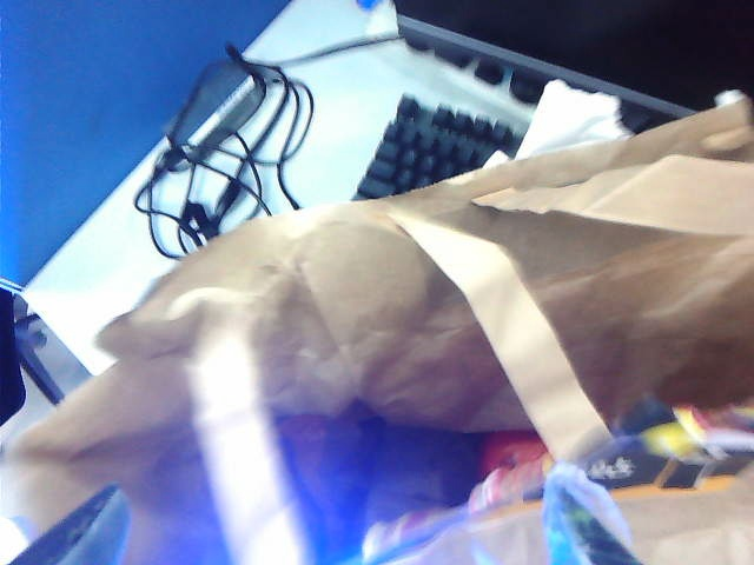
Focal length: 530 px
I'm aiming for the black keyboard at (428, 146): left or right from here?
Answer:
right
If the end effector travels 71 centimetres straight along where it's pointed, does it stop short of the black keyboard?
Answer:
no
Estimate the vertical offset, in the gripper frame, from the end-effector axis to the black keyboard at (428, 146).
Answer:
down 7.2 centimetres
